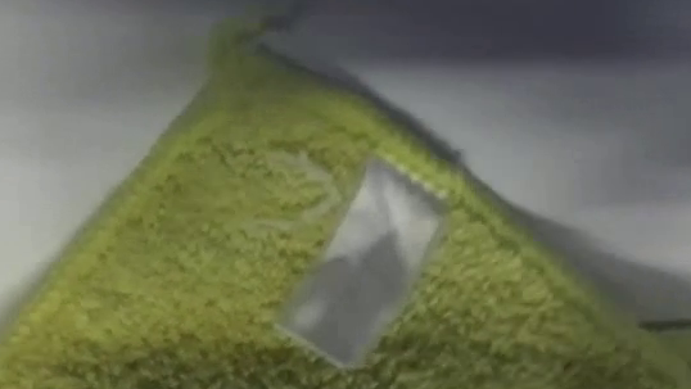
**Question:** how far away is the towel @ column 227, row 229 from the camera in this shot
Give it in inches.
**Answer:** Approximately 7.2 in.

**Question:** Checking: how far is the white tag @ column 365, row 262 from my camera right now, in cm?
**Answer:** Maybe 18.6 cm.

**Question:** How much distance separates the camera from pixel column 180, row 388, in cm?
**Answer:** It's 19.2 cm away.

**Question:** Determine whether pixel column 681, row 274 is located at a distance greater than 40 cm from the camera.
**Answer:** no

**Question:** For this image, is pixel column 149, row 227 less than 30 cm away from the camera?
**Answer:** yes

